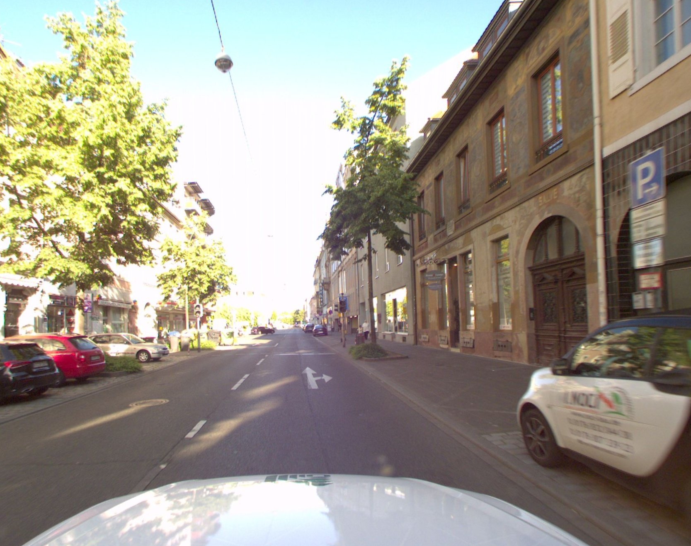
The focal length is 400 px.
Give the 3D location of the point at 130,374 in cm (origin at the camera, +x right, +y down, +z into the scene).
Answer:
(-730, 336, 1249)

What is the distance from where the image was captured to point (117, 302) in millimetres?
25892

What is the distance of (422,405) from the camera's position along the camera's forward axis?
739 cm

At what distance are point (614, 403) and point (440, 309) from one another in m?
15.6

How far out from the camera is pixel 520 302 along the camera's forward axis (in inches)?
484

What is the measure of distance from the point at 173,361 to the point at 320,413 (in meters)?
13.3

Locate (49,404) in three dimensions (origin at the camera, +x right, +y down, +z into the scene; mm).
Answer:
(-6428, 2769, 7695)

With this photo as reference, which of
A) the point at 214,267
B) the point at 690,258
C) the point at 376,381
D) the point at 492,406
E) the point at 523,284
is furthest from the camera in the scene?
the point at 214,267

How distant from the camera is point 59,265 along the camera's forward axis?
35.5 feet

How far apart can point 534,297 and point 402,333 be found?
514 inches

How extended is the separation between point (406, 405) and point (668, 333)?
4.85 m

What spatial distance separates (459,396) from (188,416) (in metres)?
5.07

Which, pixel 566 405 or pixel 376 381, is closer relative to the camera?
pixel 566 405

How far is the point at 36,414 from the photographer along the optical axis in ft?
22.3

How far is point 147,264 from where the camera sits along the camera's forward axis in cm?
1706

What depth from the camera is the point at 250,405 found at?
7180mm

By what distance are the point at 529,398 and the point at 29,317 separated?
70.3ft

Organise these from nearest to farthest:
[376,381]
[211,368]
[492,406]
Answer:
[492,406], [376,381], [211,368]

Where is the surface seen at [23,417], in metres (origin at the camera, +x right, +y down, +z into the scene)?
(-6.01, 2.63, 6.53)

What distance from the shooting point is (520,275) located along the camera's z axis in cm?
1234

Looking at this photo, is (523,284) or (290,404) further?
(523,284)

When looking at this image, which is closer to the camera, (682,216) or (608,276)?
(682,216)

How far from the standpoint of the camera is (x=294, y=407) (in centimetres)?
701
